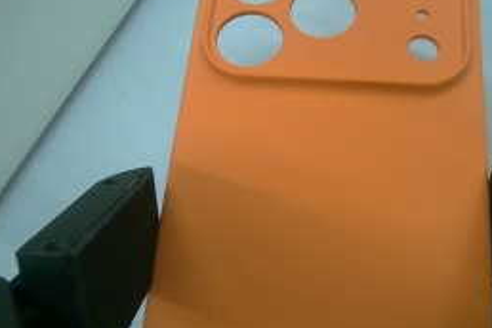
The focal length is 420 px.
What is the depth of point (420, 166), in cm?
8.9
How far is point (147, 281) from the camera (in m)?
0.086
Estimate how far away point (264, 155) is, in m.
0.091
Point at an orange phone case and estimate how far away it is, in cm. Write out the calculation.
Pixel: (317, 327)
Edges: (166, 198), (487, 198)
Size in pixels = 487 − 166 = 321 px
Real size ≈ 6.9 cm
Distance = focal length × real size ÷ size in pixels = 420 × 6.9 ÷ 321 = 9.0 cm
